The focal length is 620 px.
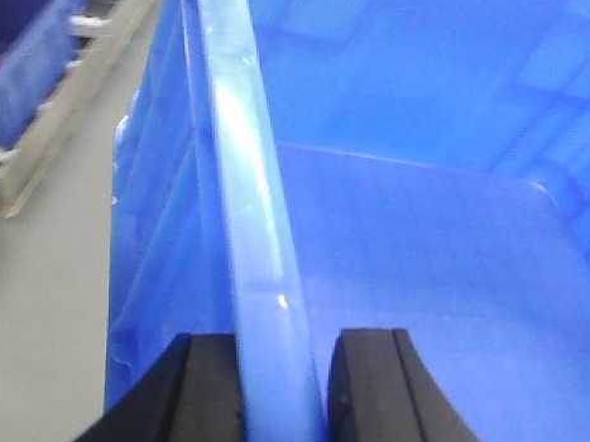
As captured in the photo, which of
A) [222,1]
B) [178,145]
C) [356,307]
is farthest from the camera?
[356,307]

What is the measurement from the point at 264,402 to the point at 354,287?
9.57 inches

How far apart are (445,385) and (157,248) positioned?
0.23 meters

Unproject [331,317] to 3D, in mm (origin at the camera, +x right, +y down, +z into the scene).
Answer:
(19, 50, 325)

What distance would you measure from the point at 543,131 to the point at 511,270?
0.09m

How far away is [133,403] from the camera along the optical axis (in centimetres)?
9.1

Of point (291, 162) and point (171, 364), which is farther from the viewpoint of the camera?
point (291, 162)

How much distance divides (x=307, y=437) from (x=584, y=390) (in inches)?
12.34

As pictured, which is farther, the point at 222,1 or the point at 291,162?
the point at 291,162

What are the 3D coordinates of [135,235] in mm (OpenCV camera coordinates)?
(-82, 7, 319)

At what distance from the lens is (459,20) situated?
317mm

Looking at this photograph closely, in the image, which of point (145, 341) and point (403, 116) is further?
point (403, 116)

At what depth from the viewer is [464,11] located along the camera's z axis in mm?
312

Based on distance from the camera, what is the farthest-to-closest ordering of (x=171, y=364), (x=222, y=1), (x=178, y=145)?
1. (x=178, y=145)
2. (x=222, y=1)
3. (x=171, y=364)

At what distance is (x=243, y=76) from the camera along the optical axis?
13.7cm

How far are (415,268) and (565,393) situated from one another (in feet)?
0.35

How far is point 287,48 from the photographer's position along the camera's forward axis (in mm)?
317

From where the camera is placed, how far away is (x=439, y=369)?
0.35 m

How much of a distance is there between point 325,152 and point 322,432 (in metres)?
0.29

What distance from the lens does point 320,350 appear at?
13.74 inches

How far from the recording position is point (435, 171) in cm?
42.0

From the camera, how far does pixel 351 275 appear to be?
0.35 meters

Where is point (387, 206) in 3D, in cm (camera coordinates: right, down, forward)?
(5.7, -0.9, 38.4)
